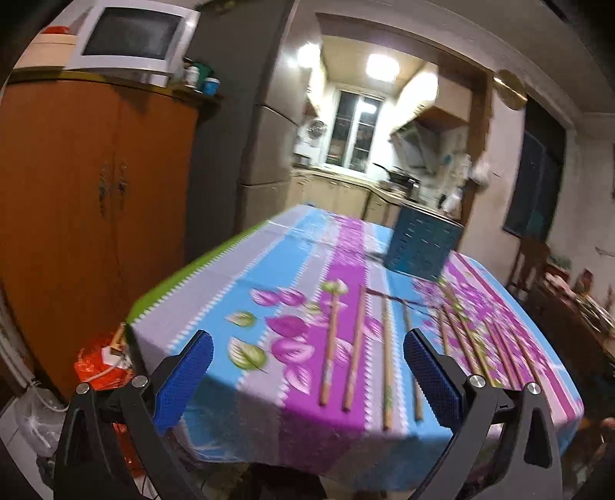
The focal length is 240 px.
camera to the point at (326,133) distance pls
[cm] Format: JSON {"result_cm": 334.1}
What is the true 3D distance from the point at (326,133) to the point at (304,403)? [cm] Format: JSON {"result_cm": 383.3}
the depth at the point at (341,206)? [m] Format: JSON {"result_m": 3.251}
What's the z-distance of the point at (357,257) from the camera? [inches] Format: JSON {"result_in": 20.5}
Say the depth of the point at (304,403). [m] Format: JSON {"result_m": 0.183}
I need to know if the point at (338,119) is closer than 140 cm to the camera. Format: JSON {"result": false}
